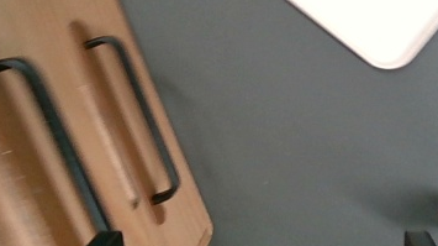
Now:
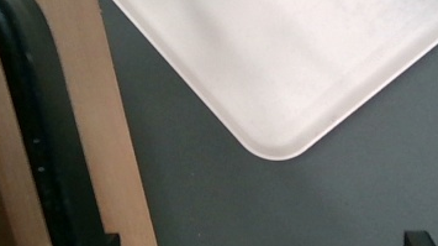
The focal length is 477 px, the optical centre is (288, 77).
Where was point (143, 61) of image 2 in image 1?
[291, 22]
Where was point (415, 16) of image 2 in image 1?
out of view
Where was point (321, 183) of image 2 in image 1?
[424, 81]
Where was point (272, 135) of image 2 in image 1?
[386, 54]
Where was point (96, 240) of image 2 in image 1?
on the gripper
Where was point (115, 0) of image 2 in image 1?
out of view
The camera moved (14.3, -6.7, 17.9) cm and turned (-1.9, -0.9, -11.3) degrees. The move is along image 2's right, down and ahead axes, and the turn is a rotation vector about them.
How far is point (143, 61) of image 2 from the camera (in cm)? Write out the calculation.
In image 1: (291, 22)
Lens distortion: small
With the camera's turn undone = (291, 22) rotated by (1.9, 0.9, 11.3) degrees = (311, 8)
Disparity in x = 311 - 143 = 168 px
Pixels from centre = 311 - 288 = 23 px
Depth = (focal length * move right - pixels from centre * move ahead) / disparity = (477 * 14.3 - 23 * 17.9) / 168 = (6821.1 - 411.7) / 168 = 6409.4 / 168 = 38.2 cm
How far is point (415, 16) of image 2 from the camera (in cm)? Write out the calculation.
In image 1: out of view, so can't triangulate
Depth by eye: about 35.4 cm
